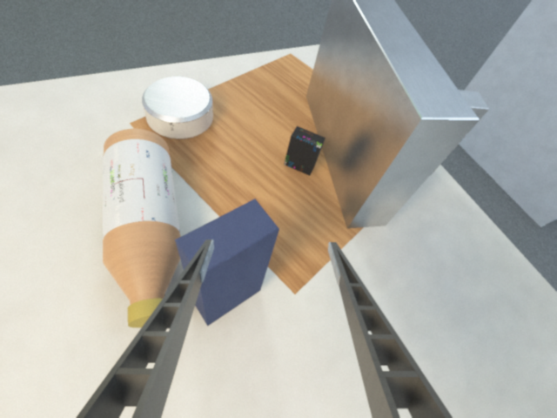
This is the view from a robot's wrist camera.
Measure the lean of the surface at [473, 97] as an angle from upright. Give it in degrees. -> approximately 90 degrees
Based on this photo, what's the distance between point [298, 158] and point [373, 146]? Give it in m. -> approximately 0.109 m
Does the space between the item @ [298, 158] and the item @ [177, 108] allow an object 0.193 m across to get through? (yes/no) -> no
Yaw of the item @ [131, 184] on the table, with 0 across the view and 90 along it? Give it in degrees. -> approximately 74 degrees
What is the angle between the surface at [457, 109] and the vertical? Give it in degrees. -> approximately 90 degrees
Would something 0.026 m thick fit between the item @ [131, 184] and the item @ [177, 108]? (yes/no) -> yes
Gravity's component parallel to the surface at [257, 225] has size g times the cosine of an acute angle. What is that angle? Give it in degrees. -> approximately 90 degrees
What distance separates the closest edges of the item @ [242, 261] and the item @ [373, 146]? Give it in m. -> approximately 0.125 m
